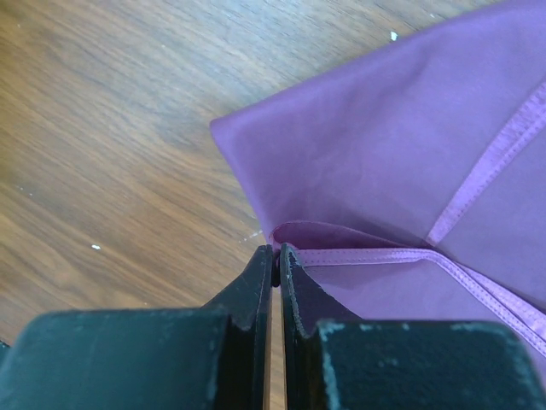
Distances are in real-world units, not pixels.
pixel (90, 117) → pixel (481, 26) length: 9.9 inches.
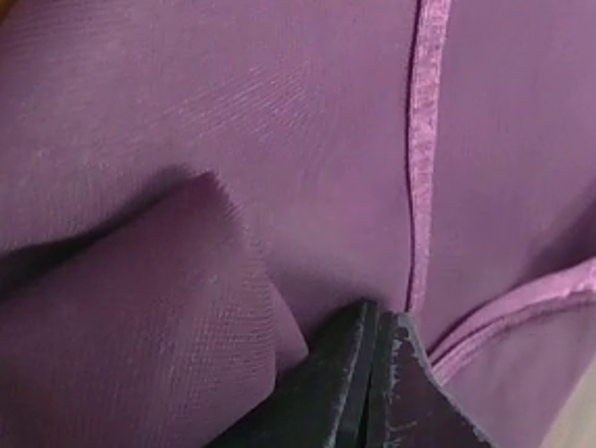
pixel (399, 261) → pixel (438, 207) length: 0.7 inches.
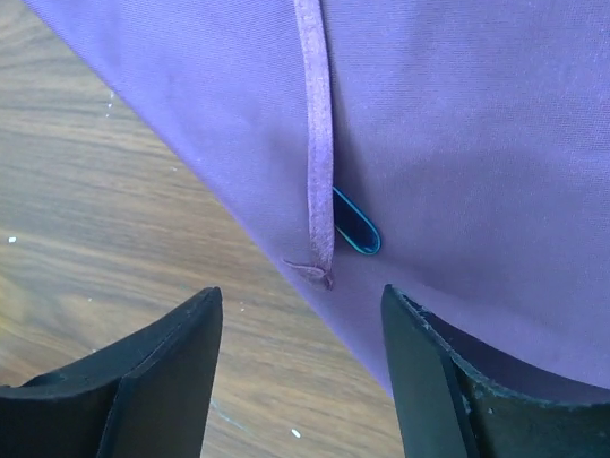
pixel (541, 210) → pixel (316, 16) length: 3.6 inches.
